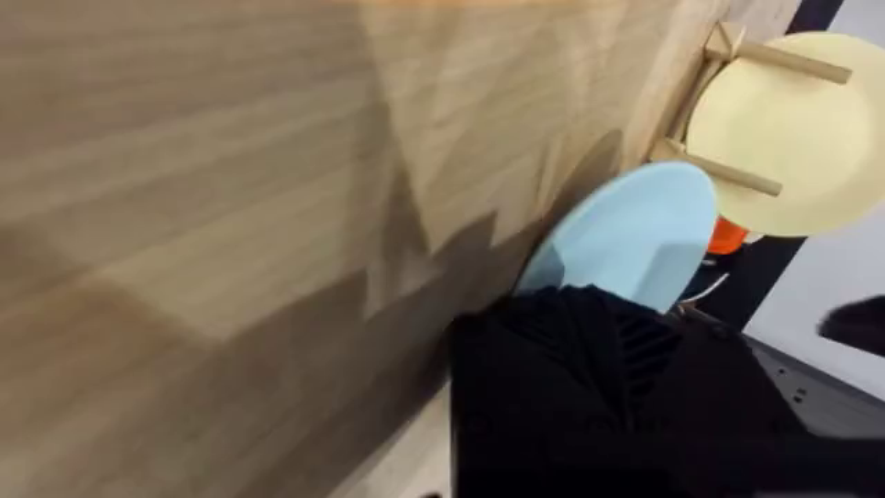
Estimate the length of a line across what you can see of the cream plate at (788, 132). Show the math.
Real size ≈ 11.2 cm
Opposite edges: (786, 36), (786, 235)
Apparent size = 235 - 36 = 199 px
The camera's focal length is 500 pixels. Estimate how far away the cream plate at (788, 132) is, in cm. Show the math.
Depth = focal length · real size / apparent size = 500 · 11.2 / 199 = 28.1 cm
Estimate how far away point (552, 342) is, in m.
0.150
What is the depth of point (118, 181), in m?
0.049
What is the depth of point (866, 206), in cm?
28.0
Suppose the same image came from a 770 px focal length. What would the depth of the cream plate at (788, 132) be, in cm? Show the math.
Depth = focal length · real size / apparent size = 770 · 11.2 / 199 = 43.3 cm
